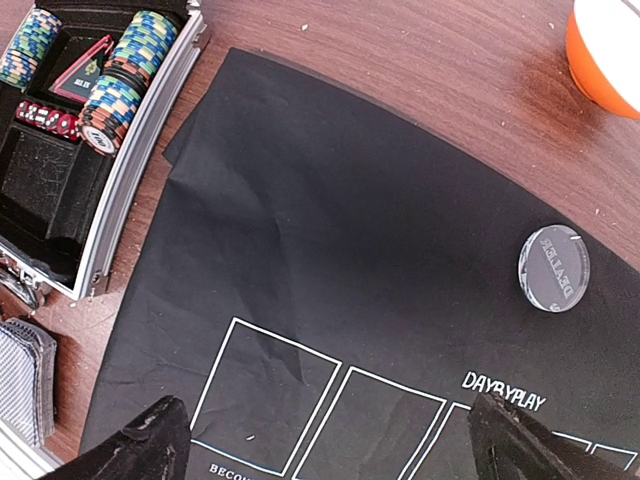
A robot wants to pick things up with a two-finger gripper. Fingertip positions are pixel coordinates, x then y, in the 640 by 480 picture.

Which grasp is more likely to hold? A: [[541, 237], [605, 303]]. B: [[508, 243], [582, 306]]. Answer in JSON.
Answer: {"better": "B", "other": "finger_hits_object"}

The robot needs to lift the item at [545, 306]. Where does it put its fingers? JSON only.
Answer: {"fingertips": [[549, 326], [553, 210]]}

